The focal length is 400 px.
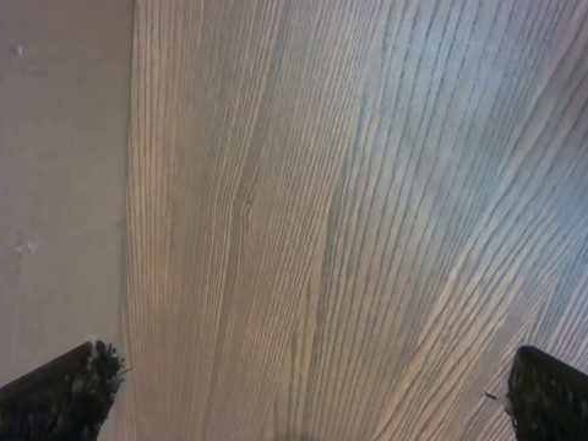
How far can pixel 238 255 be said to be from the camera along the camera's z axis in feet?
1.443

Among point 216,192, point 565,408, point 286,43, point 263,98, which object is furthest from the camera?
point 216,192

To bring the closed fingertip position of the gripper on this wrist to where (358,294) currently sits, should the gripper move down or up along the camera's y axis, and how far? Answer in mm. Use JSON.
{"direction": "down", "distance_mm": 37}

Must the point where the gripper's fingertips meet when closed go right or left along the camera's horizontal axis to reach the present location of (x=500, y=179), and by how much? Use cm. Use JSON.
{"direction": "right", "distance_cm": 15.1}

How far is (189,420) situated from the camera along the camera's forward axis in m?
0.581

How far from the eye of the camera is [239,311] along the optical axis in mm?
466

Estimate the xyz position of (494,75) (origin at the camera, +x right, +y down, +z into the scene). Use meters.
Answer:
(0.143, -0.104, 0.273)

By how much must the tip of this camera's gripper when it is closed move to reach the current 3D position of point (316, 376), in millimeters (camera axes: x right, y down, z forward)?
(20, 139, 345)

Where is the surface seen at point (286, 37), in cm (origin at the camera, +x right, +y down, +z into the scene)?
(-0.6, -15.6, 33.9)

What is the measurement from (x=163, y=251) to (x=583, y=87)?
44.8 cm

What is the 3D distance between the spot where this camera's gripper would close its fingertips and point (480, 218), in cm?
25.8

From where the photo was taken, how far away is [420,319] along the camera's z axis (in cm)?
35.8

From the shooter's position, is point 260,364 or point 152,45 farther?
point 260,364

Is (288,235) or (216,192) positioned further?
(216,192)

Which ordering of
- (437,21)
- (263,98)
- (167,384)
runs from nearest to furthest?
(437,21) < (263,98) < (167,384)

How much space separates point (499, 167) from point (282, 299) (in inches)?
9.87

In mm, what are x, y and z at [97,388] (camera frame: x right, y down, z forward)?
(-43, 37, 89)

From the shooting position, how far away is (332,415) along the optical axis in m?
0.447

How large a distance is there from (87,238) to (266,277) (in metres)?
0.222

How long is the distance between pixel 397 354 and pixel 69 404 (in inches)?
13.70

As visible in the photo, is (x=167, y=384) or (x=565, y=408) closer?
(x=565, y=408)

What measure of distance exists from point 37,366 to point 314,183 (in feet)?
1.340

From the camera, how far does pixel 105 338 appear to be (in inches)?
22.80

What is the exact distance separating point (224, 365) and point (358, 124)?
34.7 centimetres

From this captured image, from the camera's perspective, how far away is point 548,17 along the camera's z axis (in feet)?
0.814

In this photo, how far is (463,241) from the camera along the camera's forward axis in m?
0.318

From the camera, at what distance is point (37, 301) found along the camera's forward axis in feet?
1.500
